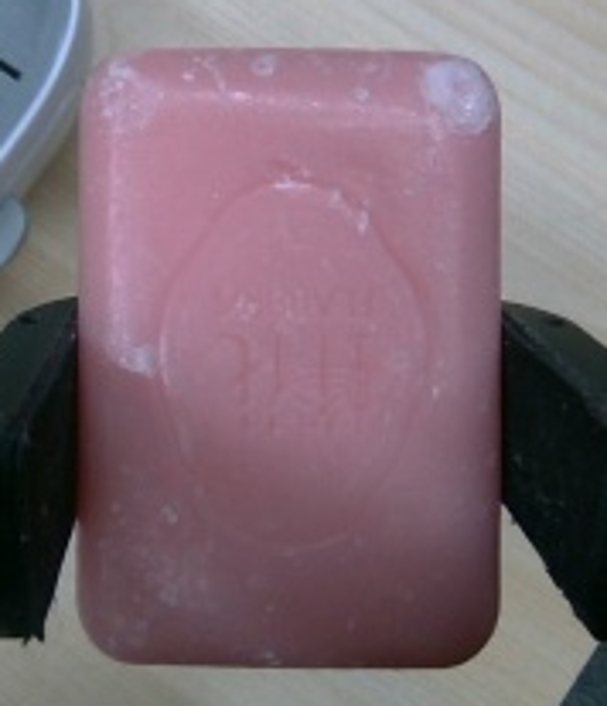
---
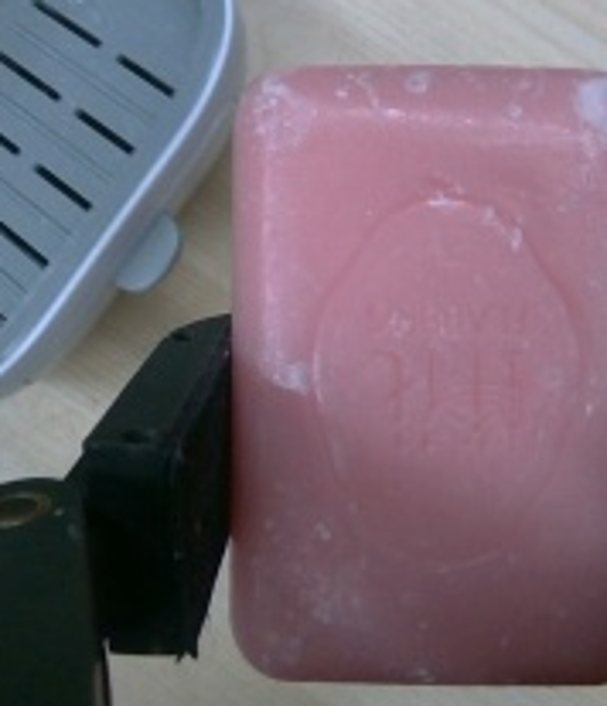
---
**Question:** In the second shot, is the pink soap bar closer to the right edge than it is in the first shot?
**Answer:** Yes.

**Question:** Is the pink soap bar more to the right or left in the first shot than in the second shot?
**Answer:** Left.

